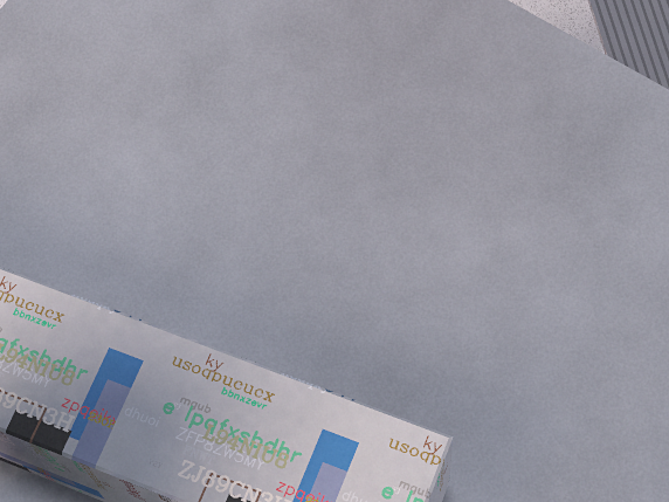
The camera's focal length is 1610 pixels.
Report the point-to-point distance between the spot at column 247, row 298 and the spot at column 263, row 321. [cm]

0.8 cm

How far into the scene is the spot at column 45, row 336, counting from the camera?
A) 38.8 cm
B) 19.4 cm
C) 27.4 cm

A

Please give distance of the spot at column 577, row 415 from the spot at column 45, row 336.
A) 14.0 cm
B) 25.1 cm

A

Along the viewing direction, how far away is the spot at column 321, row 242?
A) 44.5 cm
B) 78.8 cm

A

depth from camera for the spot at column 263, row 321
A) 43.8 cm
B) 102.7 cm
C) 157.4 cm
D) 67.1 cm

A

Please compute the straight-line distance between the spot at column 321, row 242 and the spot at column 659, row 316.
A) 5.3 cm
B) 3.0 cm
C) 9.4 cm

C

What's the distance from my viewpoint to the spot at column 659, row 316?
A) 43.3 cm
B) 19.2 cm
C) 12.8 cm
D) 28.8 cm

A

